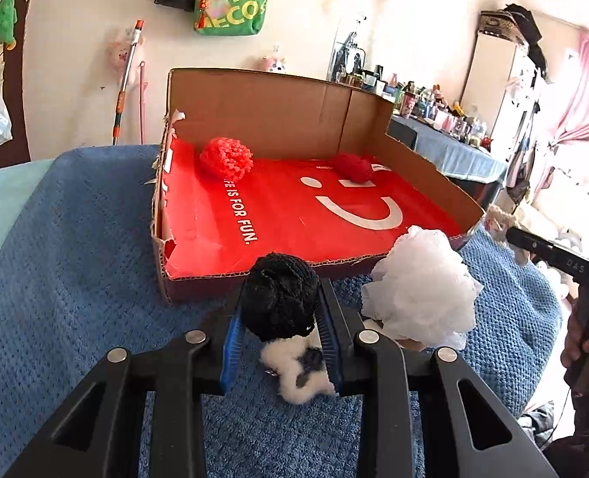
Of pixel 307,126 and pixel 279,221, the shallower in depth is pixel 279,221.
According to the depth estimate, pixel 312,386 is 14.6 cm from the camera.
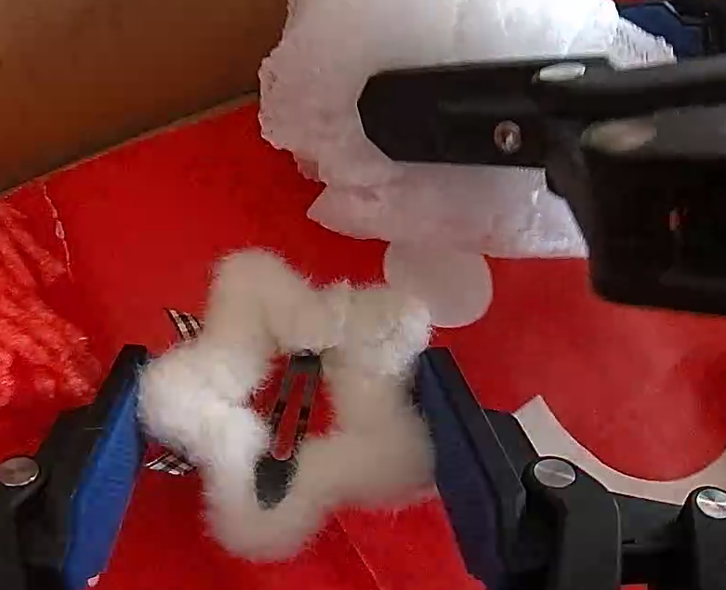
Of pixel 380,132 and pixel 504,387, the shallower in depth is pixel 380,132.
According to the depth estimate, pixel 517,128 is 8.8 cm from the camera.
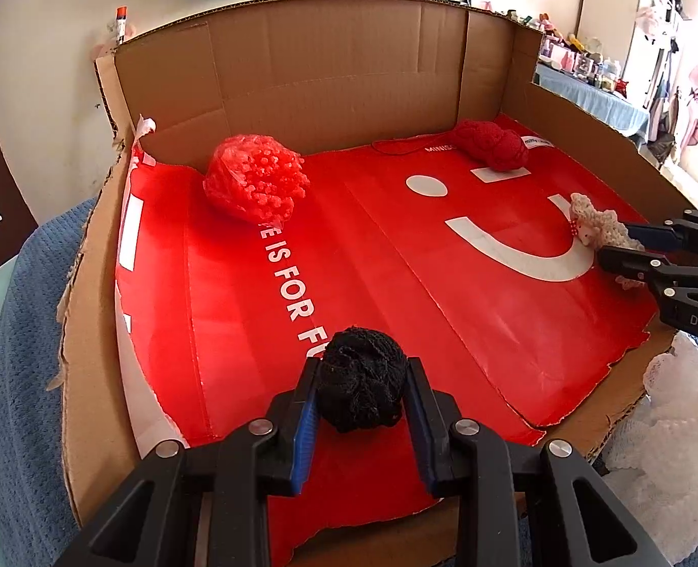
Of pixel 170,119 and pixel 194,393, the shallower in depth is pixel 194,393.
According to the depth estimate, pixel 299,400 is 8.5 cm from the camera.
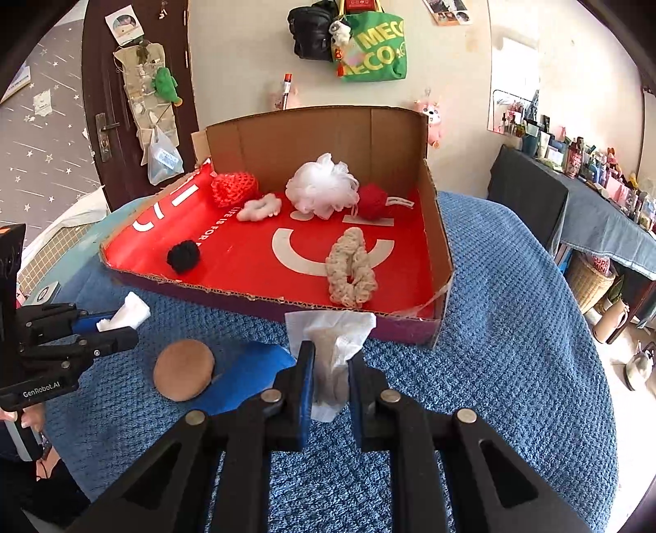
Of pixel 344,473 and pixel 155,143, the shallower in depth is pixel 344,473.
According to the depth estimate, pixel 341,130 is 30.4 cm from the camera.
